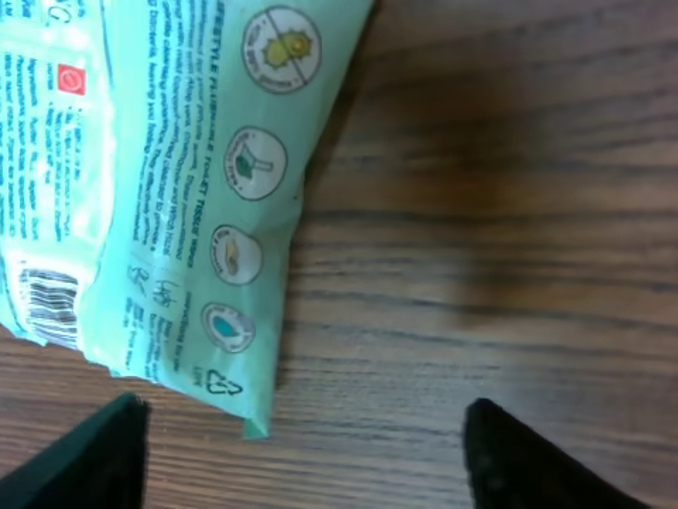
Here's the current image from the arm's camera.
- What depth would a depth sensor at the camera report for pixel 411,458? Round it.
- about 13 cm
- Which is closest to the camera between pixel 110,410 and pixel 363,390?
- pixel 110,410
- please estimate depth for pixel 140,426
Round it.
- about 9 cm
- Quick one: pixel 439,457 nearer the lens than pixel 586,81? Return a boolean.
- false
